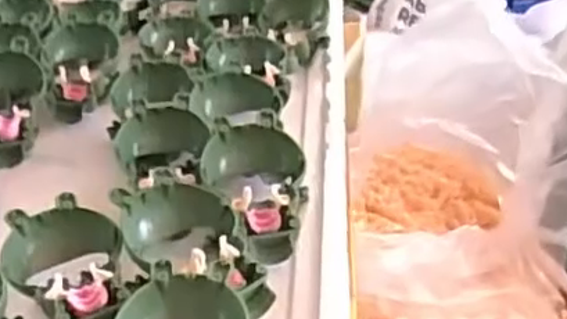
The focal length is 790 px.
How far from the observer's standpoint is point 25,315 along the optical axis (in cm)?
40.0

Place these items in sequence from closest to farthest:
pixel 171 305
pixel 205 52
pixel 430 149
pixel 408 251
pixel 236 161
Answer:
1. pixel 171 305
2. pixel 236 161
3. pixel 408 251
4. pixel 205 52
5. pixel 430 149

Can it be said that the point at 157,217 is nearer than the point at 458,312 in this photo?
Yes

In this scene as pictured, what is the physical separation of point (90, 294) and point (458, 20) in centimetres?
30.2

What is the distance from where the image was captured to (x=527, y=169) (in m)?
0.595

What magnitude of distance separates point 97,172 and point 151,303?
22.2 cm

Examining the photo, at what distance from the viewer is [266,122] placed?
0.493 metres

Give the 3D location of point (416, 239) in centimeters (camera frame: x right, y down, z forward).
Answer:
(9.4, 5.6, 56.2)

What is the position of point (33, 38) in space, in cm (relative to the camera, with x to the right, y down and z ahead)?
(-20.8, -10.1, 65.5)

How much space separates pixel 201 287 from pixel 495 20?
27.5cm

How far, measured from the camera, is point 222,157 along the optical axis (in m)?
0.472

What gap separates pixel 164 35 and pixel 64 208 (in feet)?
0.876

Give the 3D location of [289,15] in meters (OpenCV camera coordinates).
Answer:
(0.005, -0.124, 0.685)

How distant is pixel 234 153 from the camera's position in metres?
0.474

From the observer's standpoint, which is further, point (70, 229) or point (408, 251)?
point (408, 251)

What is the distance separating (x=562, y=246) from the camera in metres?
0.581

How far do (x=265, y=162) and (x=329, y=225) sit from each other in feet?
0.186

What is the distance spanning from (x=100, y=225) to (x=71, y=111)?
175mm

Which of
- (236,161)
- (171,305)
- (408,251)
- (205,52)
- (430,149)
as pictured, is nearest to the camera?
(171,305)

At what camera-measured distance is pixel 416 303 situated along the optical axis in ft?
1.799

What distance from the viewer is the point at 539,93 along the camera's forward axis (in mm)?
595

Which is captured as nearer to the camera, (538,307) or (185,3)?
(538,307)

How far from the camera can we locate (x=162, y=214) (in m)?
0.433
